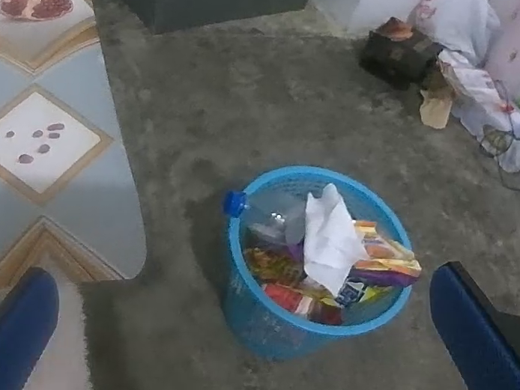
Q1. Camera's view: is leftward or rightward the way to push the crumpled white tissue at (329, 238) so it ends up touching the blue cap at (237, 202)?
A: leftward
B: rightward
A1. A

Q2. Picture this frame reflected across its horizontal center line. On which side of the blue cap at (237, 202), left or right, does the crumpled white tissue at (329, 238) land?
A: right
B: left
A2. A

